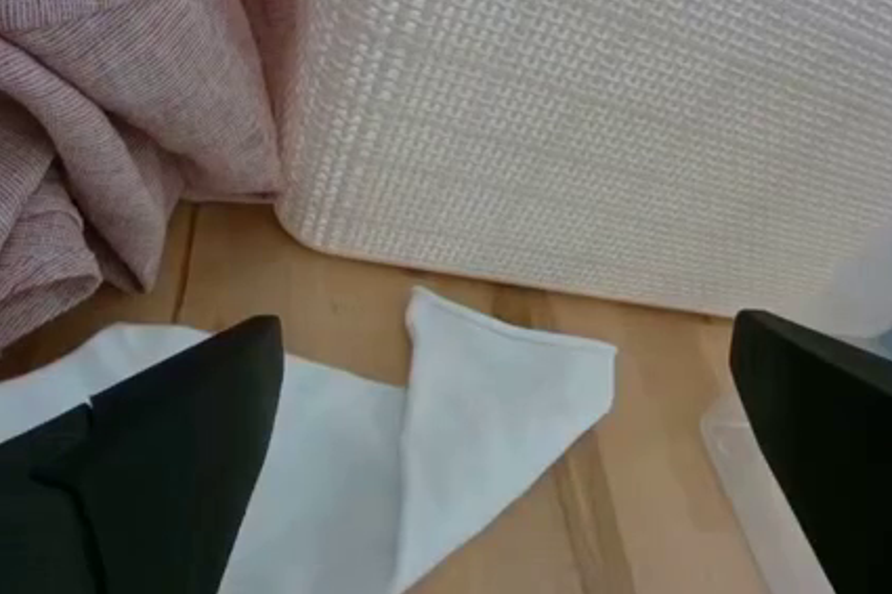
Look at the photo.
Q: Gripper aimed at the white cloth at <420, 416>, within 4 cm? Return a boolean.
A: False
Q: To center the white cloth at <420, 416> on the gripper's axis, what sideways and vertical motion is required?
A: Left: 0.022 m and down: 0.064 m.
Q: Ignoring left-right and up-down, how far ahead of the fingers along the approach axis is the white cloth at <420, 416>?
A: Roughly 0.072 m.
